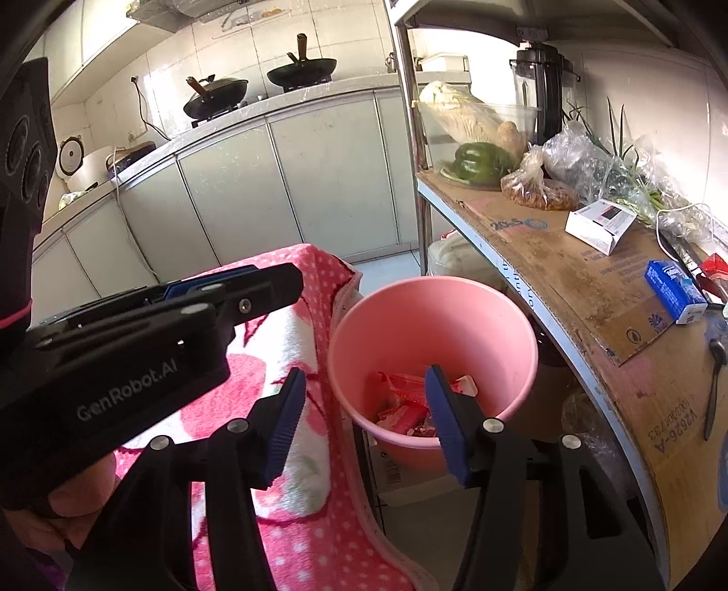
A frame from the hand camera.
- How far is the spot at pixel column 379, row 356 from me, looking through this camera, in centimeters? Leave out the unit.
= 38.1
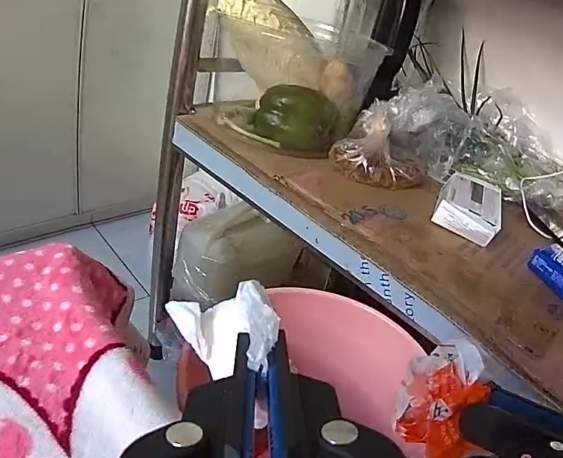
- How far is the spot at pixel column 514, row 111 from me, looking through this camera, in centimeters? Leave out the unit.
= 59.4
